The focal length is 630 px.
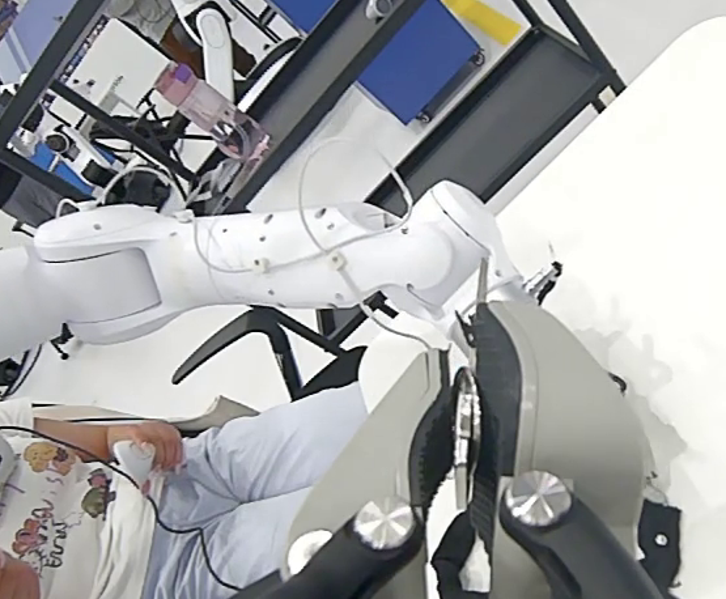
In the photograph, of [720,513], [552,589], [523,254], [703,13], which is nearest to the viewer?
[552,589]

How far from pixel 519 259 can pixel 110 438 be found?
71.6 centimetres

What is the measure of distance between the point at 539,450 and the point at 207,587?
0.884 meters

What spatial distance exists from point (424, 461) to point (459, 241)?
1.320ft

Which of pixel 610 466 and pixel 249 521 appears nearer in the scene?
pixel 610 466

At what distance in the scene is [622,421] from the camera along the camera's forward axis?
0.096m

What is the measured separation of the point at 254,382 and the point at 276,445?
5.021 ft

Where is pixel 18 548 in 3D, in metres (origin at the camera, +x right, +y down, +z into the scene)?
(-0.441, 0.321, 0.857)

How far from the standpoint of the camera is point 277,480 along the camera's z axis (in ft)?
3.132

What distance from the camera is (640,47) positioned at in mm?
1757

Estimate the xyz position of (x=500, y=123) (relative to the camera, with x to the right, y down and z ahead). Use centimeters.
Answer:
(25.7, -33.7, 120.0)

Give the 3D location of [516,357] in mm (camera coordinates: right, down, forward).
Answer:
(26, 10, 105)

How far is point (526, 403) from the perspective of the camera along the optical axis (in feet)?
0.321

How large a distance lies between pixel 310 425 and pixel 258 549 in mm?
192

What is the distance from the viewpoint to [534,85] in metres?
1.172

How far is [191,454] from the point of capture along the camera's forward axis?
41.62 inches

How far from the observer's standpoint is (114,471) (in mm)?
981

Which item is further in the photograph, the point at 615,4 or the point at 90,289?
the point at 615,4

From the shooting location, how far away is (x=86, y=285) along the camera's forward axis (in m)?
0.589

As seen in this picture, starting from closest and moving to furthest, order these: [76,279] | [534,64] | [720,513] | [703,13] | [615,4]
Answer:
[720,513], [76,279], [534,64], [703,13], [615,4]

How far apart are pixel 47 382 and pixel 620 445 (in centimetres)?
487.7

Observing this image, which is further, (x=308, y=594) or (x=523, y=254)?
(x=523, y=254)

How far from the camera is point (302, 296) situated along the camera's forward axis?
0.541 metres
